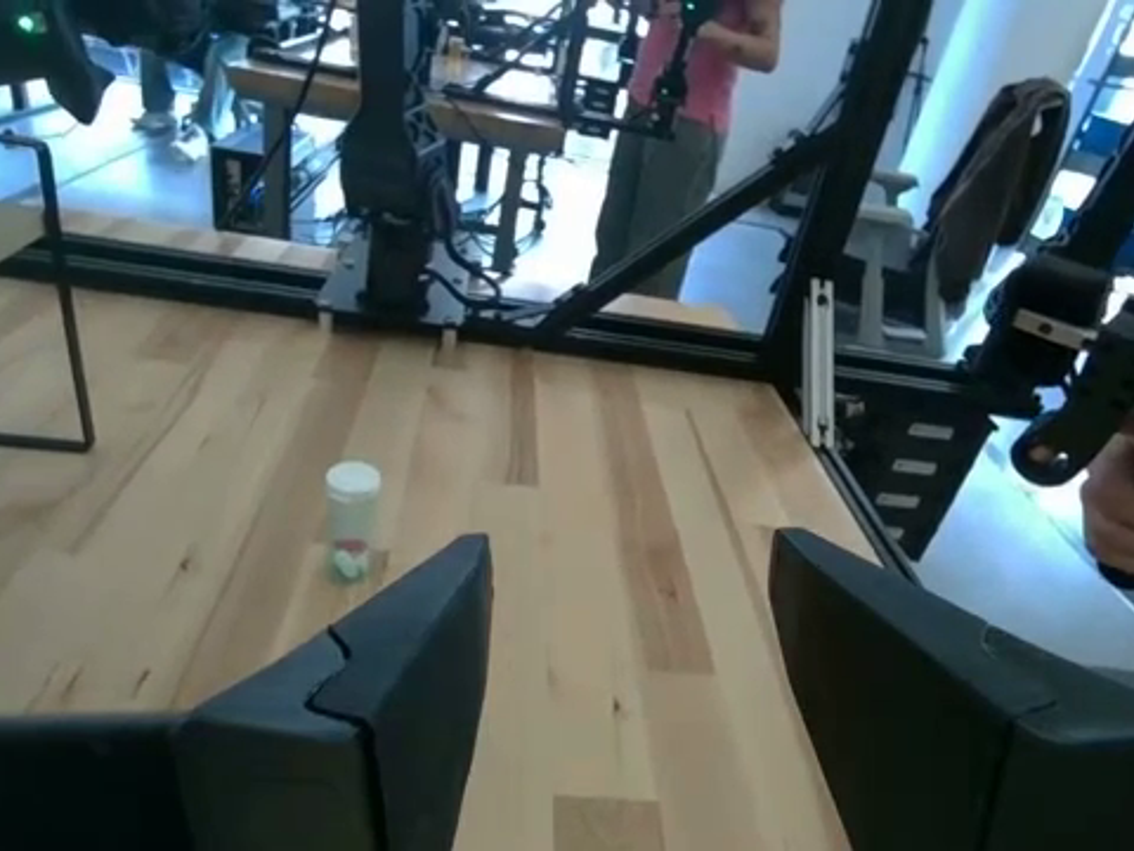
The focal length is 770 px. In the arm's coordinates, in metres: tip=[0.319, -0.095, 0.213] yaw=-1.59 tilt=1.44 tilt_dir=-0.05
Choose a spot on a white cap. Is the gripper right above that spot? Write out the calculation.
White cap: pixel (350, 476)
Going straight down, the gripper lands: below the picture
Gap right in the picture ≈ -0.088 m
Gap up in the picture ≈ 0.244 m
Picture right, in the arm's axes = (cos(yaw), sin(yaw)) = (cos(-1.59), sin(-1.59)) = (-0.019, -1.000)
Picture up, in the arm's axes = (-sin(yaw), cos(yaw)) = (1.000, -0.019)
Move = gap right × picture right + gap up × picture up = -0.088 × (-0.019, -1.000) + 0.244 × (1.000, -0.019) = (0.246, 0.083) m
Target = tip + move = (0.319, -0.095) + (0.246, 0.083) = (0.565, -0.012) m
Length of the move = √(0.246² + 0.083²) = 0.260 m
Lined up (within 0.02 m)? 0.260 ≥ 0.02, so no
